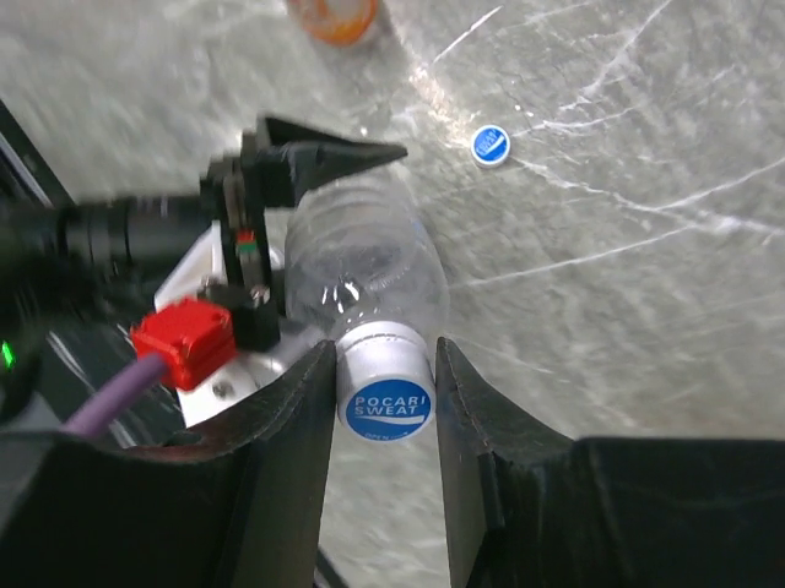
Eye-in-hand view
If someone viewed this photo upside down, would the blue-and-white bottle cap located at (492, 140) look lower than the white cap located at (383, 379) to them?
Answer:
yes
If a photographer sorted just the blue-and-white bottle cap located at (492, 140) and the white cap located at (383, 379) into near and far layers, would the blue-and-white bottle cap located at (492, 140) go in the background or the foreground?
Answer:
the background
